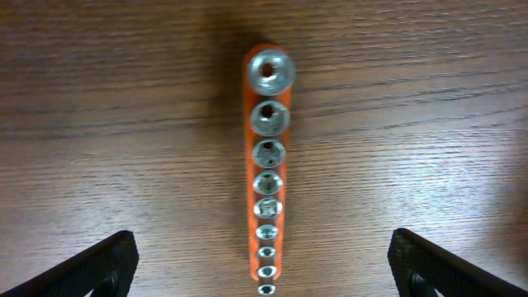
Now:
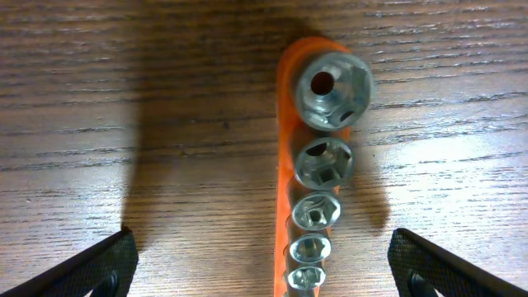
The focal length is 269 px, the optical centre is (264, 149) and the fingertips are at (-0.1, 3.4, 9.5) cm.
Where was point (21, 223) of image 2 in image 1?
[64, 180]
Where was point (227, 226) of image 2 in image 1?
[214, 181]
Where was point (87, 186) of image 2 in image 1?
[114, 150]
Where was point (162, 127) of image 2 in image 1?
[168, 104]
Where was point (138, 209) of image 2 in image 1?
[148, 168]
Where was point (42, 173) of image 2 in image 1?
[85, 140]
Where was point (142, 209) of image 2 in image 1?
[151, 167]
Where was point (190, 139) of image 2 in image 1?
[187, 112]
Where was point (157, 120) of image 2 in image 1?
[165, 100]
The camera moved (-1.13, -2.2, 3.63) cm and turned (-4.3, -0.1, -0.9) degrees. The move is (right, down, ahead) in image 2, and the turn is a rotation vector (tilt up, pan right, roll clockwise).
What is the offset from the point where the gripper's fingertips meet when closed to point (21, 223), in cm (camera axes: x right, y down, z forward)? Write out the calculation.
Match in image 1: (64, 180)
Lens distortion: small
With the camera's turn undone = (64, 180) rotated by (4.3, 0.1, 0.9) degrees = (65, 157)
Shift in y = 157 − 223 = -66 px
Pixels from centre = 157 − 149 = 8 px
Depth = (focal length × move down − pixels from centre × move ahead) ÷ shift = (269 × (-2.2) − 8 × 3.63) ÷ (-66) = (-591.8 − 29.04) ÷ (-66) = -620.84 ÷ (-66) = 9.4 cm
Right of the camera ≈ -8.7 cm
Down from the camera ≈ 2.7 cm
Offset = (right, down, depth) − fingertips = (-8.7, 2.7, 9.4) − (-0.1, 3.4, 9.5) = (-8.6, -0.7, -0.1) cm
Between the fingers? no
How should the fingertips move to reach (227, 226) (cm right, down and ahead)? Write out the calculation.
Match in image 1: (214, 181)
Lens distortion: small
With the camera's turn undone = (214, 181) rotated by (4.3, 0.1, 0.9) degrees = (214, 160)
Shift in y = 160 − 226 = -66 px
Pixels from centre = 160 − 149 = 11 px
Depth = (focal length × move down − pixels from centre × move ahead) ÷ shift = (269 × (-2.2) − 11 × 3.63) ÷ (-66) = (-591.8 − 39.93) ÷ (-66) = -631.73 ÷ (-66) = 9.6 cm
Right of the camera = (x − centre x) × depth ÷ focal length = (227 − 264) × 9.6 ÷ 269 = -1.3 cm
Down from the camera = (y − centre y) × depth ÷ focal length = (226 − 149) × 9.6 ÷ 269 = 2.7 cm
Offset = (right, down, depth) − fingertips = (-1.3, 2.7, 9.6) − (-0.1, 3.4, 9.5) = (-1.2, -0.7, 0.1) cm
Between the fingers? yes
